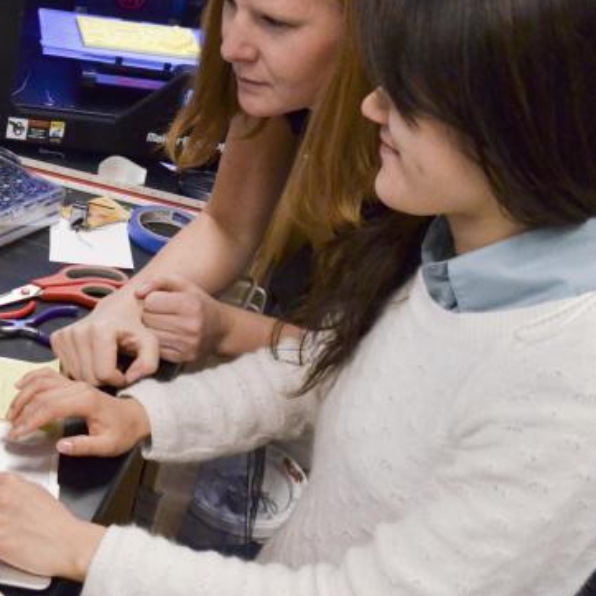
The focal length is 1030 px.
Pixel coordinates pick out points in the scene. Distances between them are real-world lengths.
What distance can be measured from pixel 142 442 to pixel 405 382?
29cm

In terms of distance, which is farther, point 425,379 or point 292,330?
point 292,330

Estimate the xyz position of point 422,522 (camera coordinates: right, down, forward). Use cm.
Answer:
(9, 17, 79)

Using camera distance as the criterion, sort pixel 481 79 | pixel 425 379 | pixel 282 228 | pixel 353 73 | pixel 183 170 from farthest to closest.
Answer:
pixel 183 170, pixel 282 228, pixel 353 73, pixel 425 379, pixel 481 79

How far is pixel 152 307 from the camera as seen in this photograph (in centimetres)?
117

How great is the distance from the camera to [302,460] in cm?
157

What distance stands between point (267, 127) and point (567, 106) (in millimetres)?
669

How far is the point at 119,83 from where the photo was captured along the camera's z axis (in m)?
1.56

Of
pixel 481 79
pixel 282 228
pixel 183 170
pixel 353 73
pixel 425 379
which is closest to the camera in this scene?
pixel 481 79

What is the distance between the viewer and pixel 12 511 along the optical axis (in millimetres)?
841

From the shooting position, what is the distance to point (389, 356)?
90 cm

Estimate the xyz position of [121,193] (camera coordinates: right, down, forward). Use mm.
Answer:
(-251, -148, 1451)

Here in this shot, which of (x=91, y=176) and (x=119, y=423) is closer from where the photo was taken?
(x=119, y=423)

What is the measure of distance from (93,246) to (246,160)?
23 cm

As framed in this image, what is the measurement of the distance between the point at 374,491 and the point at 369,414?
2.6 inches

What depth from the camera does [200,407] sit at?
106cm

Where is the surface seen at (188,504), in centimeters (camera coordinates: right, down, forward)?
(-18, 33, 168)

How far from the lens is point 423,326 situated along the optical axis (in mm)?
869

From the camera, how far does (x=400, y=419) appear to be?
87 centimetres

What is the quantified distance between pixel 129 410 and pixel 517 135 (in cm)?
48

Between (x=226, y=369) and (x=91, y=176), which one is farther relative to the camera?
(x=91, y=176)

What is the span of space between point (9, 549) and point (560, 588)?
434mm

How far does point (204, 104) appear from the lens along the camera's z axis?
1.33 m
